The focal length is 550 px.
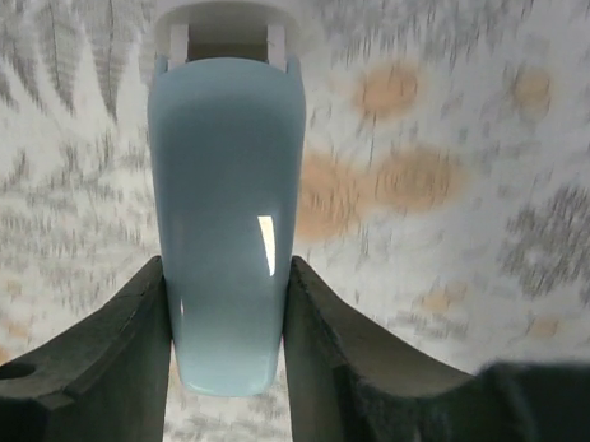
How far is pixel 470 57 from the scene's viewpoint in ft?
0.596

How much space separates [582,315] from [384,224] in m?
0.095

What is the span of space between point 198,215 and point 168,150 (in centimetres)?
1.6

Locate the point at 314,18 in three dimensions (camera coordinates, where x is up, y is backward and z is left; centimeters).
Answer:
(6.6, -17.8, -0.6)

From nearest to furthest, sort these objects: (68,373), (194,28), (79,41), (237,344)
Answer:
(68,373) < (194,28) < (237,344) < (79,41)

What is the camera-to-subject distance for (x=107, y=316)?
9.6 centimetres

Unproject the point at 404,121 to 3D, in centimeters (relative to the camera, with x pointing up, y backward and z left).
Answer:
(3.5, -19.9, -3.8)

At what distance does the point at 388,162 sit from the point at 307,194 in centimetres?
3.5

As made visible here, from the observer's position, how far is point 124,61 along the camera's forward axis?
0.641 ft

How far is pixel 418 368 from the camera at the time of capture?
77 millimetres

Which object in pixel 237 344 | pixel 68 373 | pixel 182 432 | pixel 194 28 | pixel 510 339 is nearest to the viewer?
pixel 68 373

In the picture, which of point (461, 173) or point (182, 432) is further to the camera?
point (182, 432)

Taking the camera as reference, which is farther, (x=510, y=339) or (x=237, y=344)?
(x=510, y=339)

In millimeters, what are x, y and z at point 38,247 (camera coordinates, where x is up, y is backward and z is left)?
(-14, -269, 131)

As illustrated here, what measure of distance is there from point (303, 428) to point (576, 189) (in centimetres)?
14.9

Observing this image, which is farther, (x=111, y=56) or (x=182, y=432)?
(x=182, y=432)

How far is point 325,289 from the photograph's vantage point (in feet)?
0.383

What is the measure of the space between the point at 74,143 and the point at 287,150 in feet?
0.498

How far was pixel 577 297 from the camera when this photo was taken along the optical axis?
24.3 cm

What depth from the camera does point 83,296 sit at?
0.288 m

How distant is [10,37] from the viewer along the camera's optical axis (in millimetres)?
193

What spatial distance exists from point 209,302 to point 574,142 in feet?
0.467

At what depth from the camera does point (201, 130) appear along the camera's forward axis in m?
0.096
